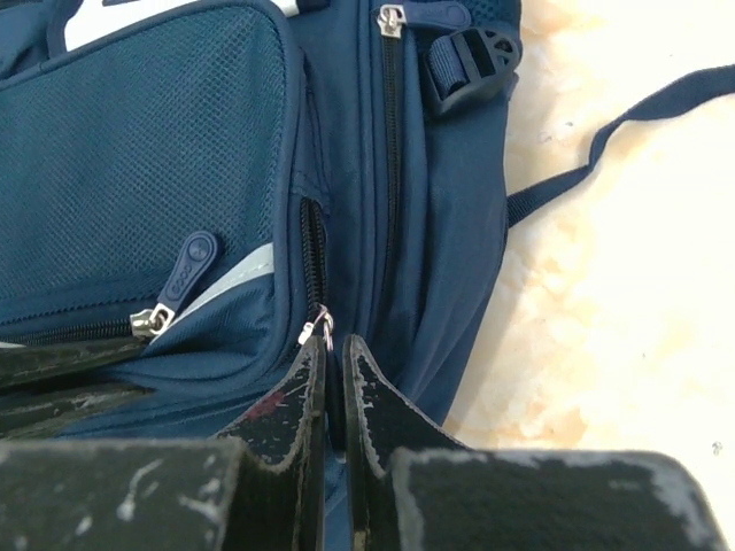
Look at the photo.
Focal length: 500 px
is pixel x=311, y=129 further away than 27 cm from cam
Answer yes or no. no
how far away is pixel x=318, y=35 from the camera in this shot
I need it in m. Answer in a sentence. From the lens, pixel x=318, y=35 is about 0.201 m away.
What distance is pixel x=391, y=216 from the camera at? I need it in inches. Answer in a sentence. The camera sees pixel x=391, y=216 at a depth of 7.2 in.
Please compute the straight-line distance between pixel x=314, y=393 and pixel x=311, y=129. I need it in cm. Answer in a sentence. The segment joining pixel x=314, y=393 and pixel x=311, y=129 has a length of 10.6 cm.
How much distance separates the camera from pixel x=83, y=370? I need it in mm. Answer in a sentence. From the viewpoint of this photo, pixel x=83, y=370 is 155 mm away.
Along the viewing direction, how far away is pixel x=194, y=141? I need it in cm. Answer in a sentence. The distance between the lens and pixel x=194, y=141 is 17.9 cm.
